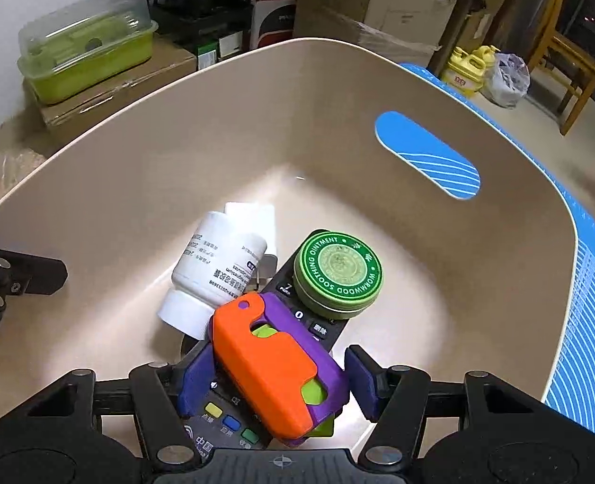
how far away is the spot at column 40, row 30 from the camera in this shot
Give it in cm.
55.7 cm

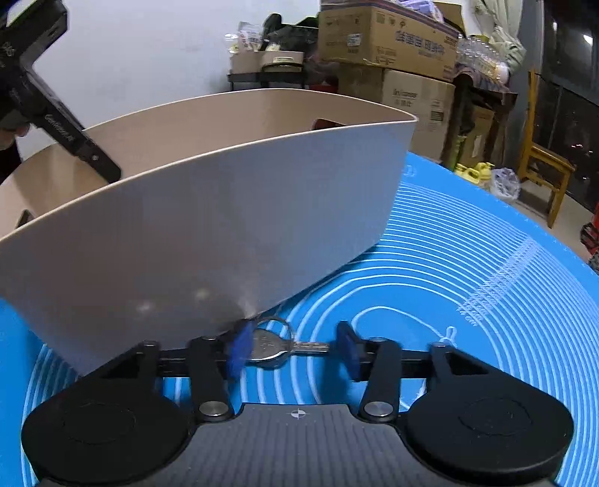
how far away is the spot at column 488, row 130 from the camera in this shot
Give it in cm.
116.7 cm

